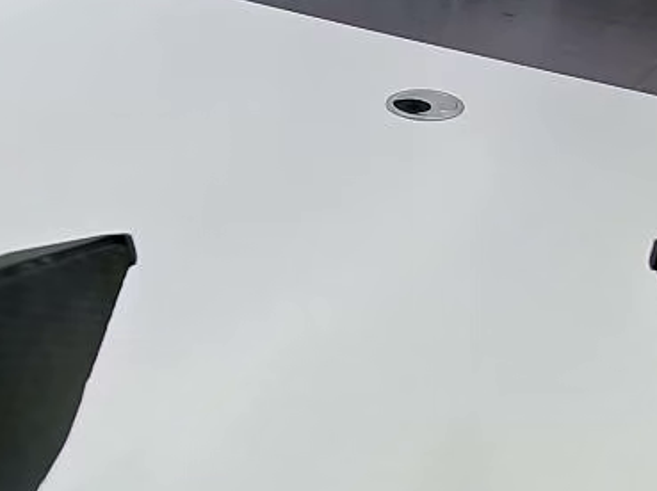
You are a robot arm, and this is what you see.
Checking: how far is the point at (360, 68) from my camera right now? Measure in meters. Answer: 0.468m
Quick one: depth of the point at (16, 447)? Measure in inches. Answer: 2.9in
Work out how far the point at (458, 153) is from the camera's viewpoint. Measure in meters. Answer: 0.334m
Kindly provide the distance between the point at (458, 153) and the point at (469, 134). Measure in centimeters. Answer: 3.1cm
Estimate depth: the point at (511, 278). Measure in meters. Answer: 0.234m
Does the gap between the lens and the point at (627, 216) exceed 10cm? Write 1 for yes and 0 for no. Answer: 1
